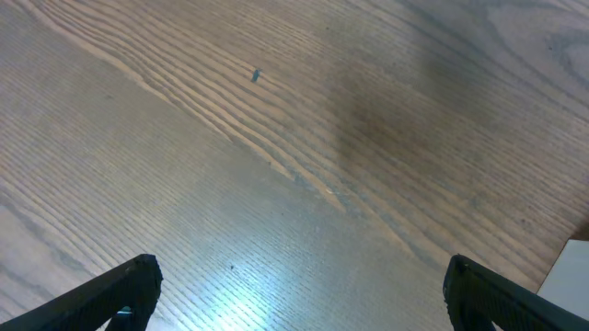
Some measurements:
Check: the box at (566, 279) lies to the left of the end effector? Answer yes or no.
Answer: No.
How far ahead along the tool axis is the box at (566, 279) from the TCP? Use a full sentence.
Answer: The forward distance from the fingertips along the gripper's axis to the box at (566, 279) is 118 millimetres.
